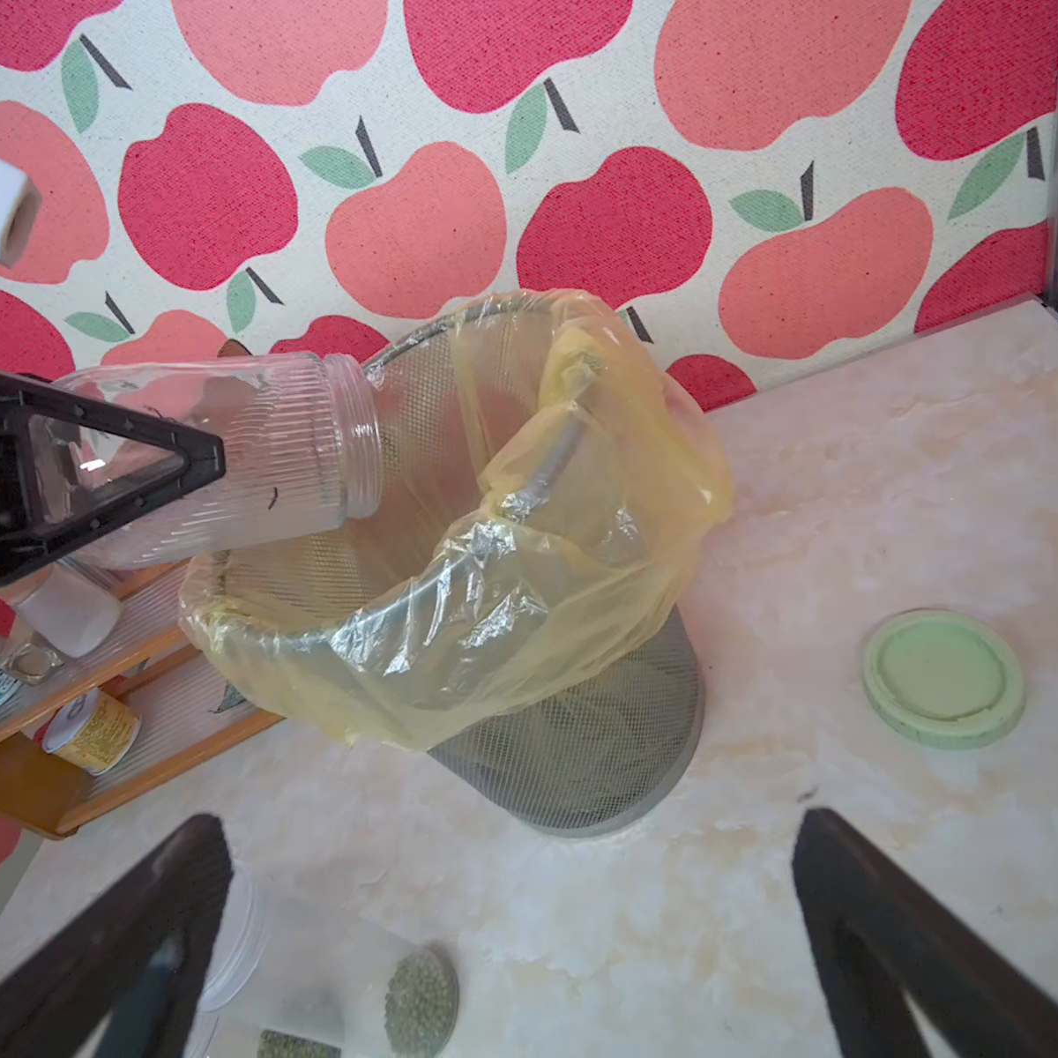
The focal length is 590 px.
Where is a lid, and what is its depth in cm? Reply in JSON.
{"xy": [942, 674], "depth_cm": 36.1}
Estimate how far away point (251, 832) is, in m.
0.550
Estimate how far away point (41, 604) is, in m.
0.574
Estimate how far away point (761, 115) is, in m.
0.501
